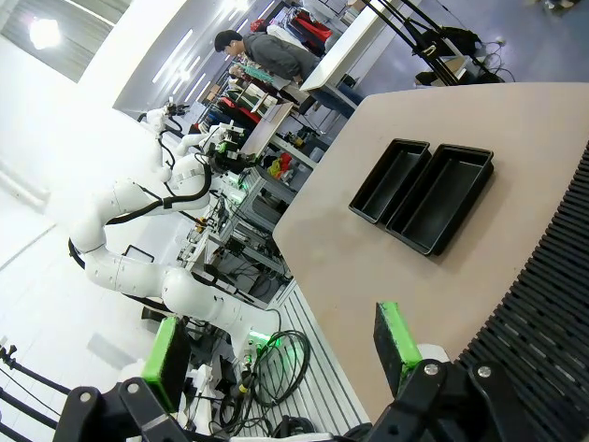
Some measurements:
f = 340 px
**Taking the spot at pixel (501, 277) as the reference, how far behind it is the spot at pixel (77, 284) in depth? I need it in metres.**
2.88

**Need depth of the spot at pixel (351, 42) from the camera. I need it in metres.**
1.95

**Work out how far the spot at pixel (136, 153) is from the camera's viewpoint. I need it in metres.**
3.84

**Where along the depth axis is the spot at pixel (103, 21), counting from the camera? I need it in metres.**
3.22

**distance camera the spot at pixel (476, 41)
I need it in metres.**
1.88

